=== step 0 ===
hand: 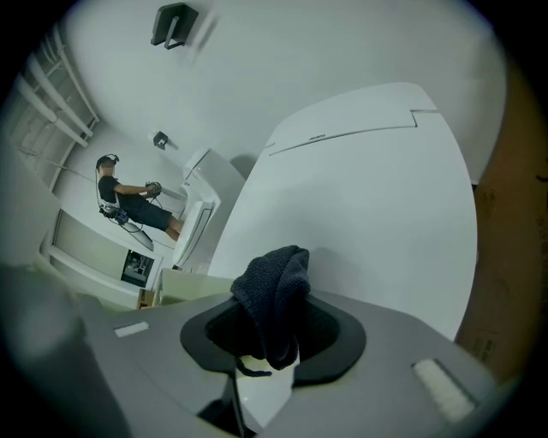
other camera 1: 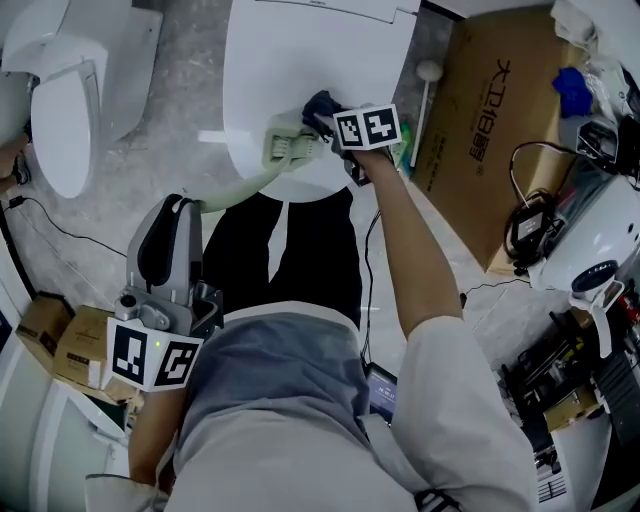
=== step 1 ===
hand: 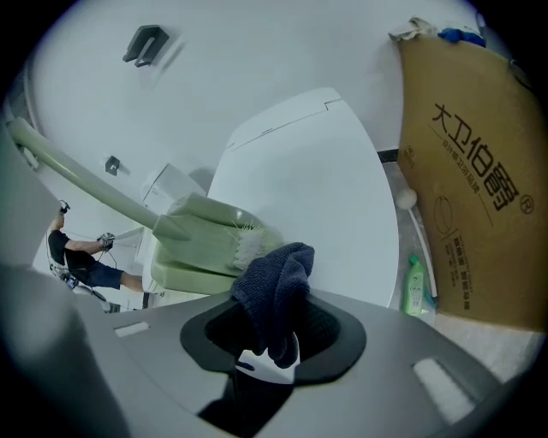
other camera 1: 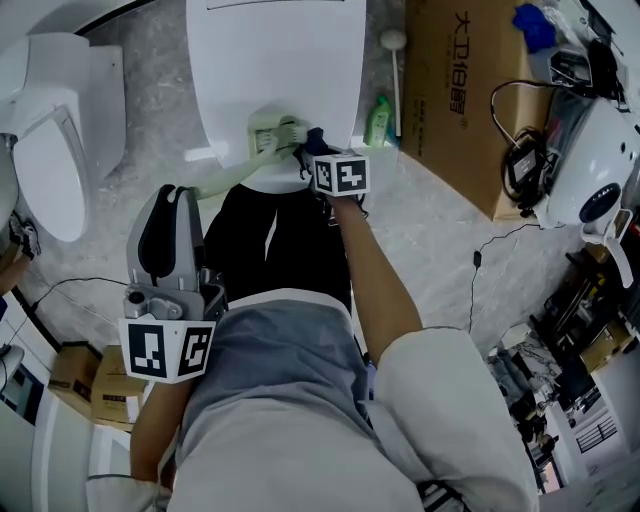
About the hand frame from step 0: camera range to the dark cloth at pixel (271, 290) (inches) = 3.3
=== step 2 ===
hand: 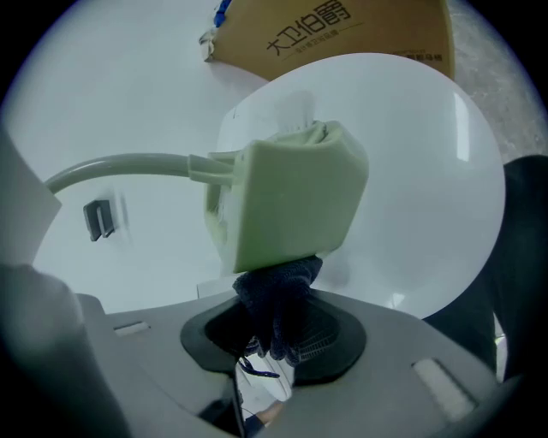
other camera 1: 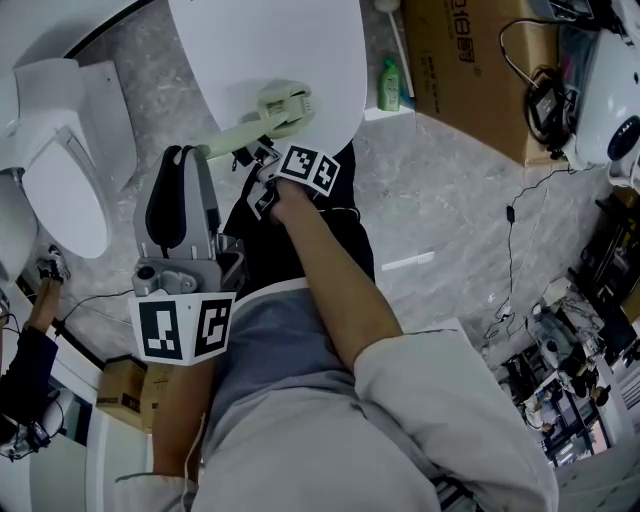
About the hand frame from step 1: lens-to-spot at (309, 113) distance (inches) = 10.1
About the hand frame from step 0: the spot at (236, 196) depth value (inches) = 30.3
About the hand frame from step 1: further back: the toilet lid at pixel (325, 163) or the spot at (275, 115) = spot at (275, 115)
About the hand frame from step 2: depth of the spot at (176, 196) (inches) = 21.2
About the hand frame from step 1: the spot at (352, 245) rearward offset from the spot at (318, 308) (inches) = 2.4
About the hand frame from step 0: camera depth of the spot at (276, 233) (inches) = 7.2
